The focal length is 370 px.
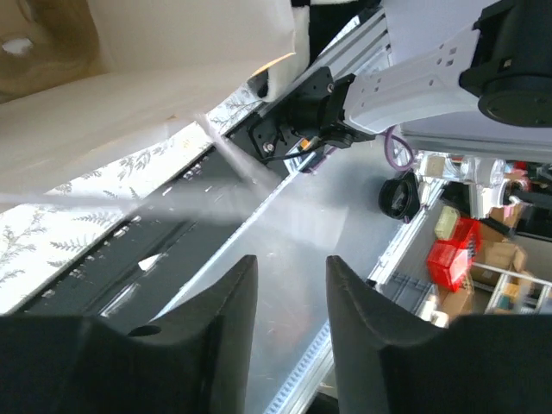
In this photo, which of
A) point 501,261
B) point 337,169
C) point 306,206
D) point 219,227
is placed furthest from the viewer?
point 501,261

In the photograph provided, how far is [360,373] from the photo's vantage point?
0.074m

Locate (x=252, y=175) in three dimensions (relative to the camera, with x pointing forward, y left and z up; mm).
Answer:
(550, 34, 46)

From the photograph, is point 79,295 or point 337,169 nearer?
point 79,295

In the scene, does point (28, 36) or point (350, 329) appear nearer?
point (350, 329)

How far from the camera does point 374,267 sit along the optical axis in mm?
889

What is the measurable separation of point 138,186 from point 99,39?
15.5 cm

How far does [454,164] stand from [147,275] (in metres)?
0.758

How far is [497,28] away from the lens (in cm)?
26.7

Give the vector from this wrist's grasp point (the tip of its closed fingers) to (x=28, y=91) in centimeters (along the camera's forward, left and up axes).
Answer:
(19.5, 22.8, 12.3)

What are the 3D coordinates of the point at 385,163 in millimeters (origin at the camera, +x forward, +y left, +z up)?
(832, -249, 99)

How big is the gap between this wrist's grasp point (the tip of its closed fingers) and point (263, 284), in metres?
0.478

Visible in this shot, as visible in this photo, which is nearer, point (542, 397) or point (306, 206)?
point (542, 397)

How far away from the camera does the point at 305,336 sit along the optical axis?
2.398ft

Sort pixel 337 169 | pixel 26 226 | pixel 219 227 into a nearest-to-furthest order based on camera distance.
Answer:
1. pixel 26 226
2. pixel 219 227
3. pixel 337 169

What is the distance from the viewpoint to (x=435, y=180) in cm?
107.9

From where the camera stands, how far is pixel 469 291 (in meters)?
3.933

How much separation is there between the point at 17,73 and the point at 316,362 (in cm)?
70.2

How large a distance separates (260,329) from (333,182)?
297 mm

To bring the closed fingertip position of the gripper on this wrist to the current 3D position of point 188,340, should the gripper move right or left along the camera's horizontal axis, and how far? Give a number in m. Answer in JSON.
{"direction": "left", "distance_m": 0.022}

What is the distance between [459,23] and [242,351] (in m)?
0.732

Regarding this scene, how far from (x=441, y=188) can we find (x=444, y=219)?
2.694 meters

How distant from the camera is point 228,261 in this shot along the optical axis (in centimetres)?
55.0

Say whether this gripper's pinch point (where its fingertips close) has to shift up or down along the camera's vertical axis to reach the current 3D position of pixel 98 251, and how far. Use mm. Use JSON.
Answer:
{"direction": "down", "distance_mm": 28}

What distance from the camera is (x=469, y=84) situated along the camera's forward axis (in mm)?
277

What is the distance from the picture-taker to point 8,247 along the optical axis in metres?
0.356

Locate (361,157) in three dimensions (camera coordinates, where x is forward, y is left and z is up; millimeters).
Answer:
(756, -177, 102)
